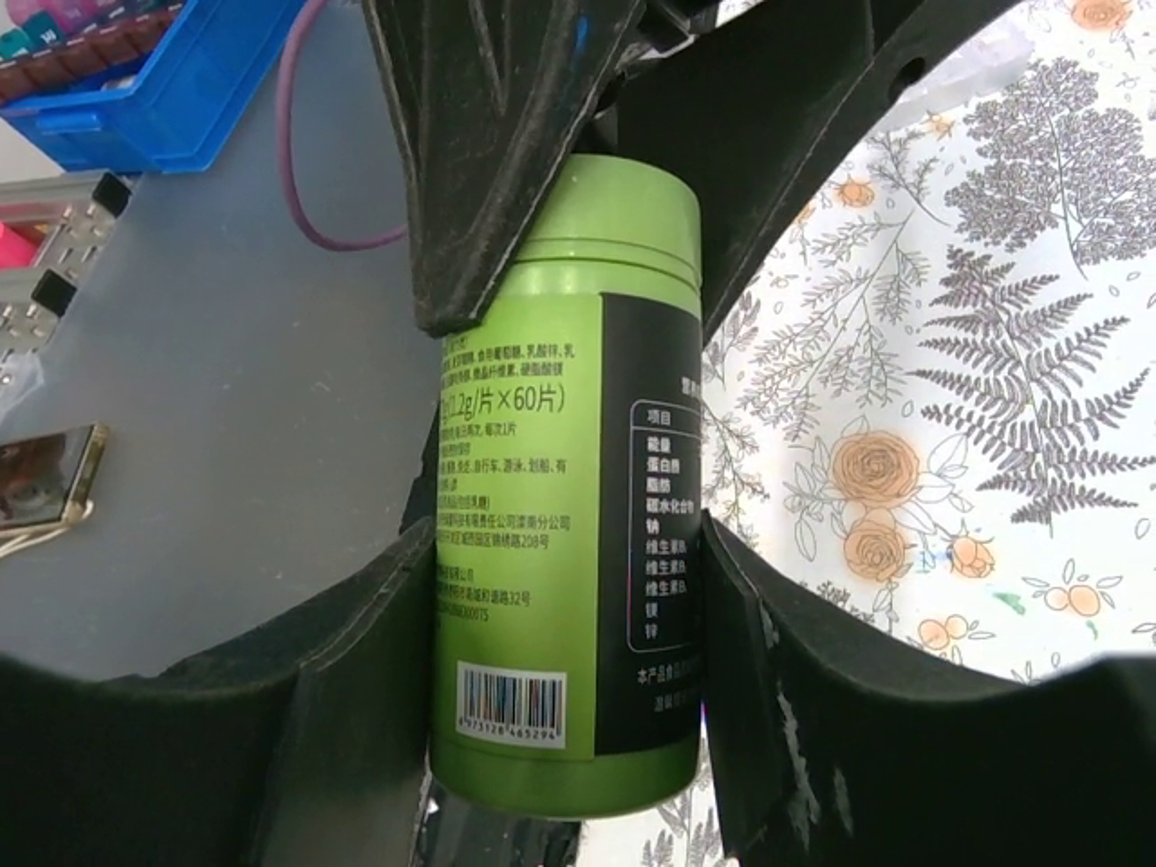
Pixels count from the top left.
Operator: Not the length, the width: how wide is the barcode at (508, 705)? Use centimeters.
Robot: Something like 1.1cm.
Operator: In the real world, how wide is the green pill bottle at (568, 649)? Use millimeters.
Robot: I'd say 45mm.
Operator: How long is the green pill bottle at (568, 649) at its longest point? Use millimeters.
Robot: Probably 104mm.
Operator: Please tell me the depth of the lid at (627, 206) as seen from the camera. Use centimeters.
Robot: Its depth is about 11.6cm.
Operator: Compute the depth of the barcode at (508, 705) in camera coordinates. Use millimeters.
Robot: Its depth is about 108mm.
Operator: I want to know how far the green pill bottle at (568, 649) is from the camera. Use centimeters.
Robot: Roughly 10.8cm from the viewpoint.
